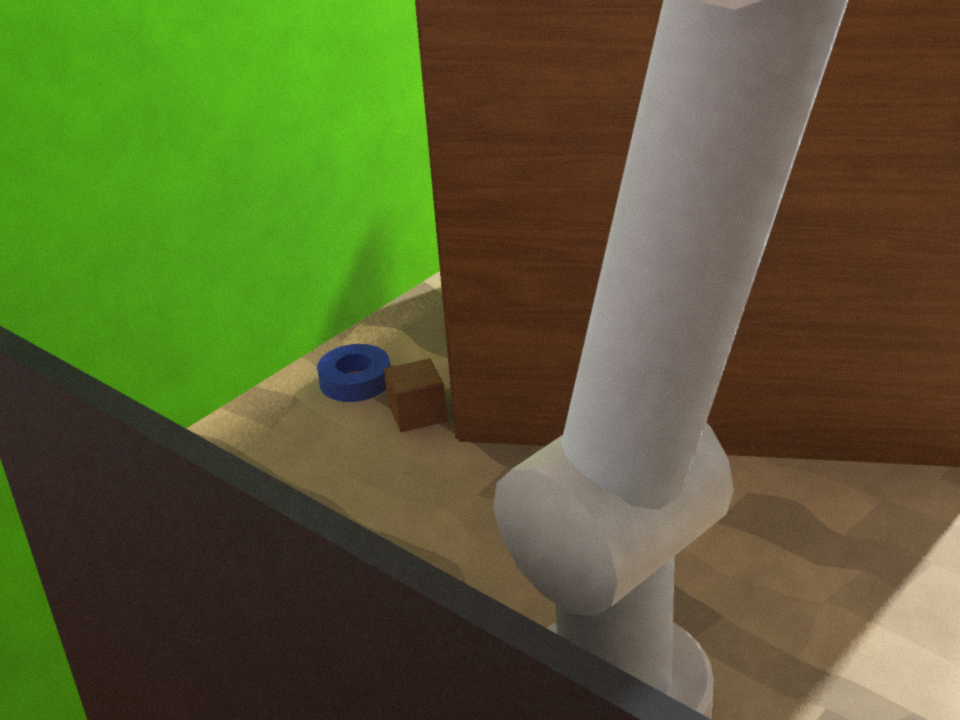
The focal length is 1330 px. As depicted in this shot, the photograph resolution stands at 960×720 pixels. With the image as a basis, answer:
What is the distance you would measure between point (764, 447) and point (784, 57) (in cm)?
58.3

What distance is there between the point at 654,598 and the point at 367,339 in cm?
55.0

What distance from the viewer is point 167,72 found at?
52.71 inches

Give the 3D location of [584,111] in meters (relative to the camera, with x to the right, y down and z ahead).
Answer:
(0.073, -0.174, 0.933)

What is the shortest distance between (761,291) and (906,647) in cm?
27.2

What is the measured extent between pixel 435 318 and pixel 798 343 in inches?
15.51

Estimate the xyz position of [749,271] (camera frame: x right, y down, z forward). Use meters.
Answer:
(0.125, -0.041, 0.617)

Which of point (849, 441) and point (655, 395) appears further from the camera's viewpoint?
point (849, 441)

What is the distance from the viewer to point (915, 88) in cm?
88.5

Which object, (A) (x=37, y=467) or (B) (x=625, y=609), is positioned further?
(A) (x=37, y=467)

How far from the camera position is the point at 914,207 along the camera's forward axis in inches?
36.69

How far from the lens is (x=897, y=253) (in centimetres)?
95.4

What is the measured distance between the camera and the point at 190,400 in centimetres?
150.9

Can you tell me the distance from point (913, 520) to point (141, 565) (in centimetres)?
56.7

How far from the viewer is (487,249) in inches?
39.67

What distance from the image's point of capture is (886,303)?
3.207 ft

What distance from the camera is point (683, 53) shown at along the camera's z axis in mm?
541

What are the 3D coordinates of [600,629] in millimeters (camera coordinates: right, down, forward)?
(70, 157, 779)

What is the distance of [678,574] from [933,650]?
180mm

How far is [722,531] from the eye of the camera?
3.289 ft

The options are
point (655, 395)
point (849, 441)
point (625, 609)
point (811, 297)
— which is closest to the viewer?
point (655, 395)

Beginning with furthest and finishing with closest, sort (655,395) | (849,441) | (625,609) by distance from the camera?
(849,441) > (625,609) > (655,395)

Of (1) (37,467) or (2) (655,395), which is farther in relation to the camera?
(1) (37,467)
